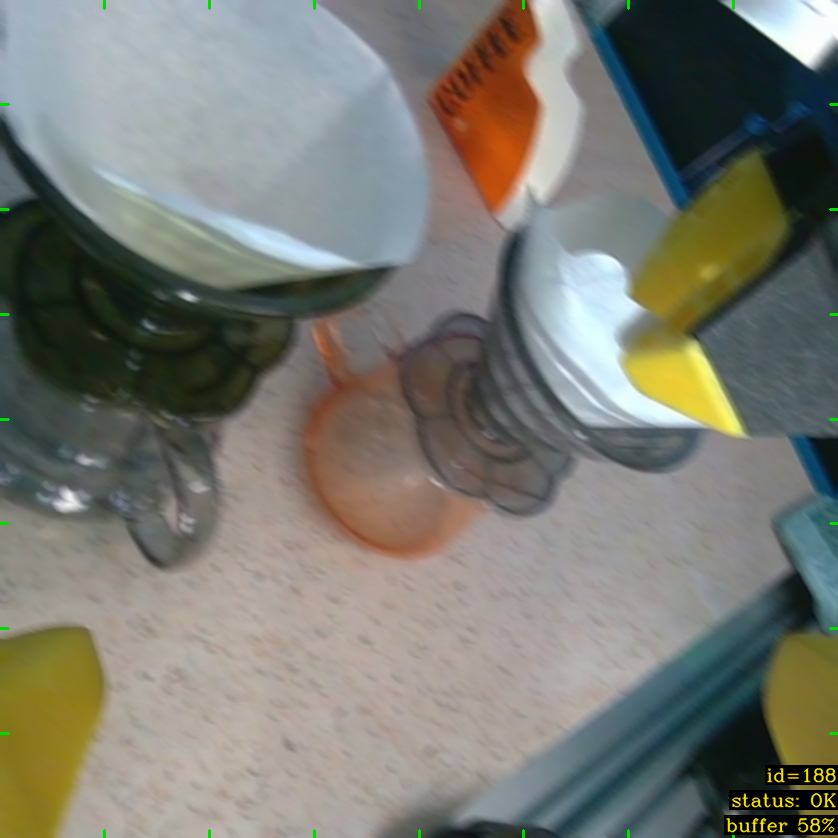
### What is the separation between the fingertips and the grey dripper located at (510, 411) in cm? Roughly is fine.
16 centimeters

